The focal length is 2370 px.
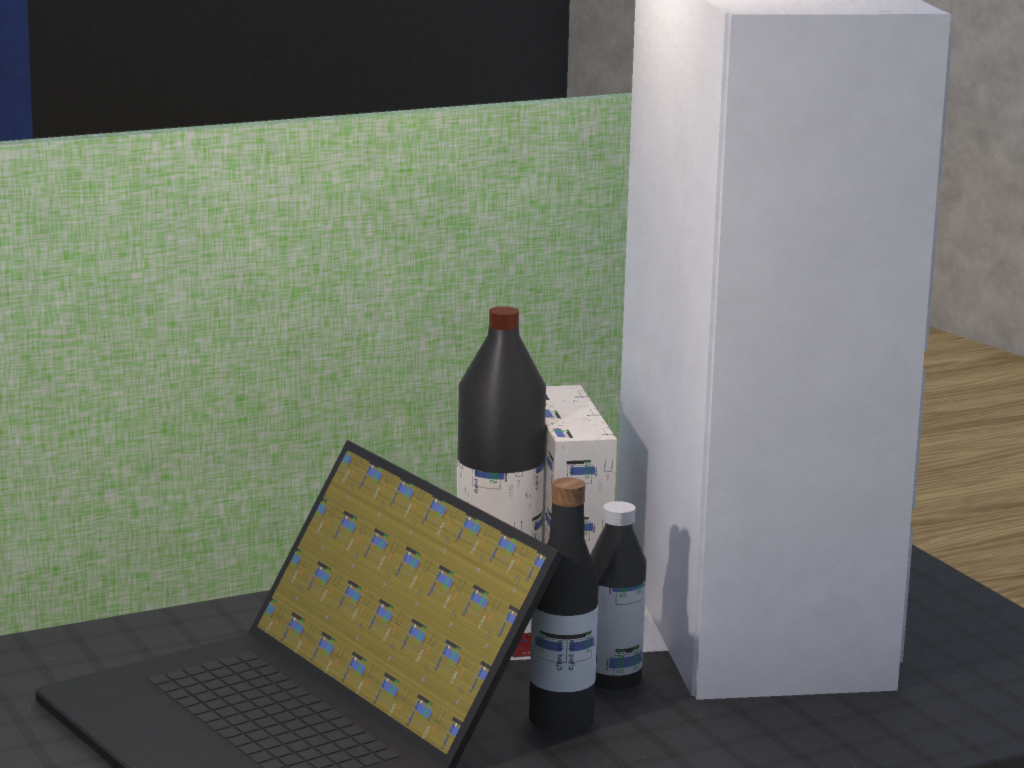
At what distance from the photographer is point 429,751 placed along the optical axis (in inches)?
82.35

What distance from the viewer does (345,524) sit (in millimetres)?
2293

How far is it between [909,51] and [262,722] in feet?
2.72

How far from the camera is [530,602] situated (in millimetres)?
2076

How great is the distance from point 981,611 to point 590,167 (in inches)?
30.41

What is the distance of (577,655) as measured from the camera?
84.52 inches

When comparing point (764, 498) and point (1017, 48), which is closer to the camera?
point (764, 498)

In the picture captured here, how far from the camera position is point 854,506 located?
7.223 ft

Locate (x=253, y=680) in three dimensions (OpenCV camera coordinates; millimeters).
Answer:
(-242, 278, 2227)

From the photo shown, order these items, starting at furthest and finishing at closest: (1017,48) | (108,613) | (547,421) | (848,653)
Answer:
(1017,48) → (108,613) → (547,421) → (848,653)

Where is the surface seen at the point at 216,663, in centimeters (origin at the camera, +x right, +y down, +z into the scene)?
(-28.1, 26.6, 226.1)

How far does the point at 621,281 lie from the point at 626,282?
45.8 centimetres

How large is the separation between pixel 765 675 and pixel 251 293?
0.82 m

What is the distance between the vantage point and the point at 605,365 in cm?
298.9

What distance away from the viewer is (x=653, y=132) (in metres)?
2.35

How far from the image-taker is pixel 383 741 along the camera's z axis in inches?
83.27

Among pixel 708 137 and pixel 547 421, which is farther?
pixel 547 421
